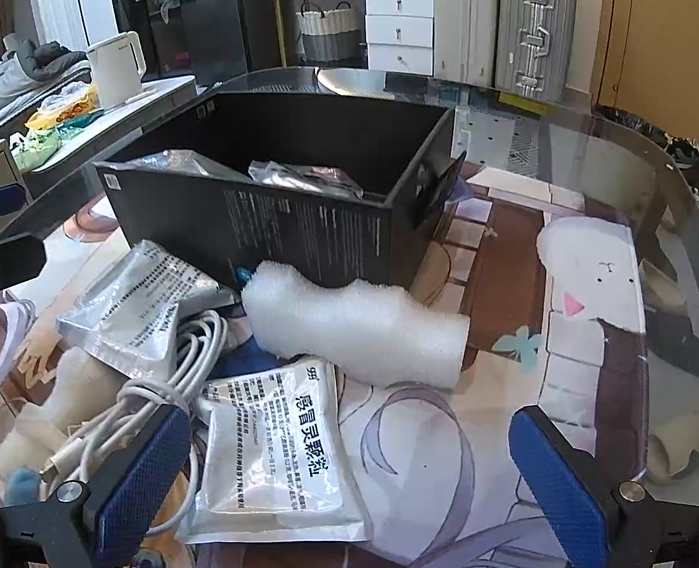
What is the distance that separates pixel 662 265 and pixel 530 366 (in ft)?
0.540

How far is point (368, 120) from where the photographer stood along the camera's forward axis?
227 millimetres

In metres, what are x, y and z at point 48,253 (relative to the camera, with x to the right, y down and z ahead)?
(-0.250, -0.029, 0.251)

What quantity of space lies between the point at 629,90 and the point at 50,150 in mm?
2630

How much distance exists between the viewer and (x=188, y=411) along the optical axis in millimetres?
139

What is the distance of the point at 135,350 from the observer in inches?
5.70

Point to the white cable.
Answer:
(155, 395)

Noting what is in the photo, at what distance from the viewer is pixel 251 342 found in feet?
0.598

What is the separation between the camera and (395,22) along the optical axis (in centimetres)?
158.6

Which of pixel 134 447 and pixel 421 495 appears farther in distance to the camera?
pixel 421 495

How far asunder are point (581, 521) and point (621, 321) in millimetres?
161

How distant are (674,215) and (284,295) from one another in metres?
0.364

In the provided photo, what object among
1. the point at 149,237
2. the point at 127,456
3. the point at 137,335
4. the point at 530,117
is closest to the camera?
the point at 127,456

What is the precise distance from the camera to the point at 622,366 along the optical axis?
0.522ft

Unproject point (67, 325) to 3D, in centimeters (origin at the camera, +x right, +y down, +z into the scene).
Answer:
(-12.9, 1.7, 14.3)

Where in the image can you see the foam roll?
(357, 329)

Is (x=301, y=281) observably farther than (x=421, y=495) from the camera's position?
Yes

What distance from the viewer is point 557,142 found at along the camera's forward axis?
0.387m

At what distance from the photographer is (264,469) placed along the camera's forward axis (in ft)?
0.423
